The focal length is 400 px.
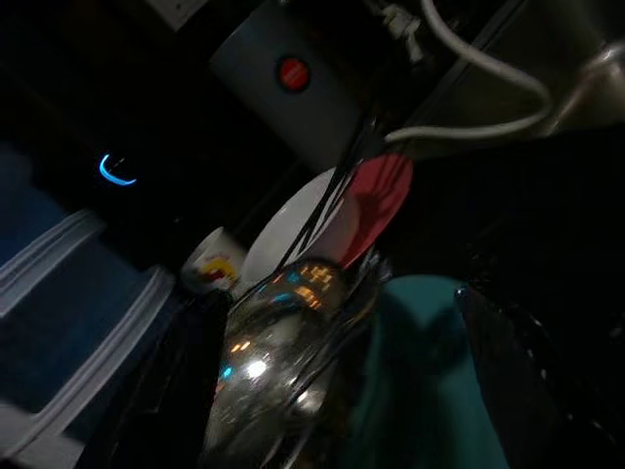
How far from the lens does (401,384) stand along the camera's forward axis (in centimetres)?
22.0

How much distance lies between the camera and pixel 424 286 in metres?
0.257

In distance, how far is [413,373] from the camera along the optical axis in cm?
22.0

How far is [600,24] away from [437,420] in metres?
0.696

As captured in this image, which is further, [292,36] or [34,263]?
[292,36]

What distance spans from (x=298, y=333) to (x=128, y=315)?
21.0 centimetres

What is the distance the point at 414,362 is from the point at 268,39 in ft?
1.329

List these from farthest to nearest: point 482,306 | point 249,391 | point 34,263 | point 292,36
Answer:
point 292,36 > point 34,263 > point 249,391 > point 482,306

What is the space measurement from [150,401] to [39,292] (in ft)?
1.148

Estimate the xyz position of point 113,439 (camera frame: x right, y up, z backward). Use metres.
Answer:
(-0.032, -0.033, -0.063)

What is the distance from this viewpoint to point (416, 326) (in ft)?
0.794

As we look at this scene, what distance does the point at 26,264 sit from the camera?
33.6cm

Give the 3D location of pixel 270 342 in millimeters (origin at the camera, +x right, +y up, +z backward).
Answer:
(-27, -70, -255)

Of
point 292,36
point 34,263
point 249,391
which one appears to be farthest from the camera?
point 292,36

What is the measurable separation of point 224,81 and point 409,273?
35.6cm

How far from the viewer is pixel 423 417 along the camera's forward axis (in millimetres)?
198

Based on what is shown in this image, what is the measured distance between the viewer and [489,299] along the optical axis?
90 millimetres

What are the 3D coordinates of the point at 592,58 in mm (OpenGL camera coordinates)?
(445, 280, -625)

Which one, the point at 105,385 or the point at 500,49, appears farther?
the point at 500,49

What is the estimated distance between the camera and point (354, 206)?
38.4 centimetres

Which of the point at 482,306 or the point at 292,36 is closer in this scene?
the point at 482,306

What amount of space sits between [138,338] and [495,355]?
35.2cm

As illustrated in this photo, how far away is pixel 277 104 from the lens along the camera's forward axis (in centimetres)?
49.9
